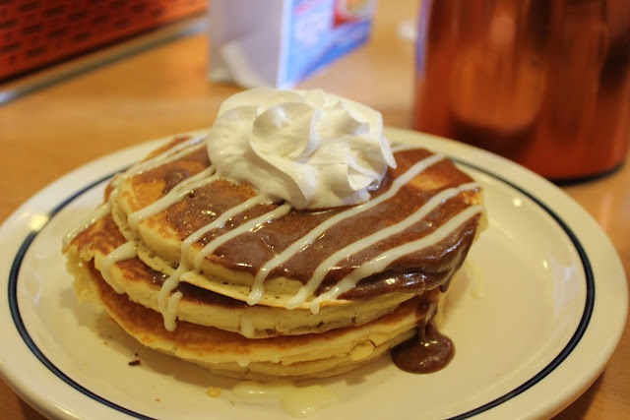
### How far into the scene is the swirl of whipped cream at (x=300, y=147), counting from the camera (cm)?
39 cm

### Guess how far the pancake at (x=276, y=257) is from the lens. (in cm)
36 cm

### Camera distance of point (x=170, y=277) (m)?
0.36 m

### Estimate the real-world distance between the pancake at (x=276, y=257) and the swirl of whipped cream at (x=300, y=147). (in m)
0.05 m

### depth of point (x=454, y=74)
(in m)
0.51 m

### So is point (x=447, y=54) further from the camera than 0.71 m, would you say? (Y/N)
N

